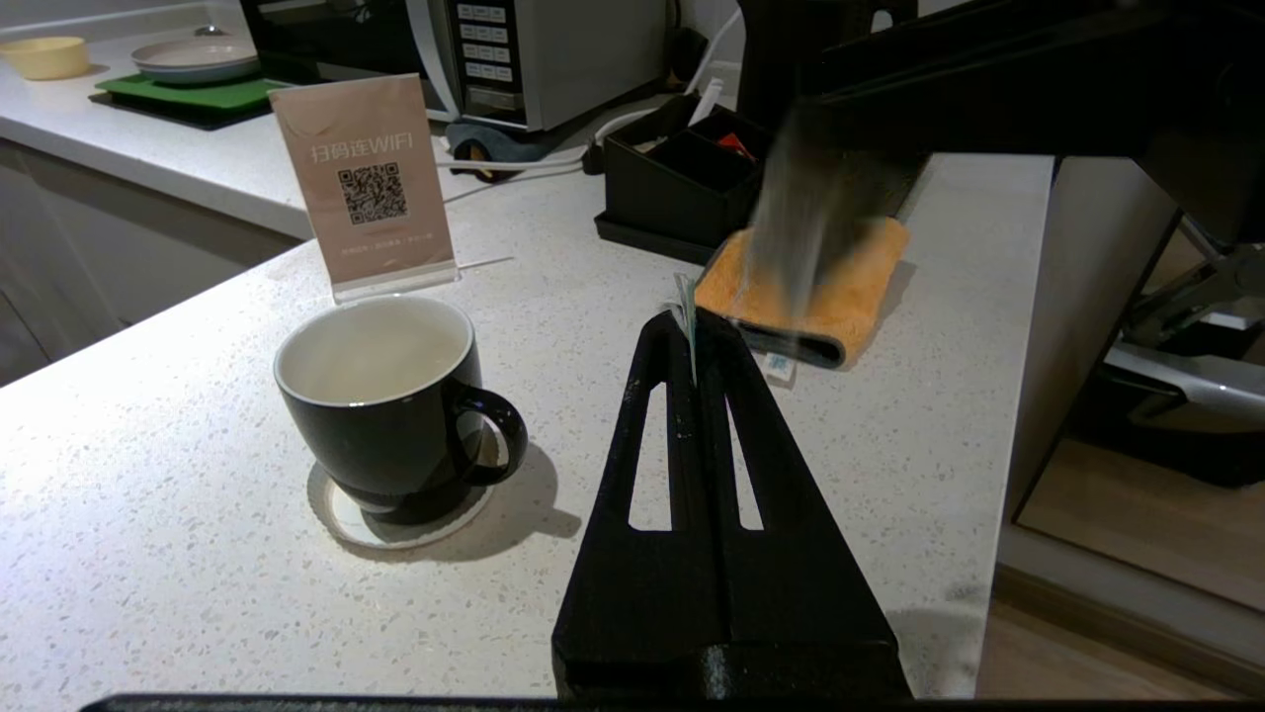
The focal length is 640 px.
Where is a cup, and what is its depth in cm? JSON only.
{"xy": [376, 367], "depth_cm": 33.5}
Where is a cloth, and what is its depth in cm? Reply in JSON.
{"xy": [823, 339], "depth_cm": 43.7}
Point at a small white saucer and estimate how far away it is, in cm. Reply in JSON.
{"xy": [353, 527], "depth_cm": 33.5}
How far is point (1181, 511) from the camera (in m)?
1.365
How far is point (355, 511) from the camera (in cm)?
34.2
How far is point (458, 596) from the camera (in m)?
0.306
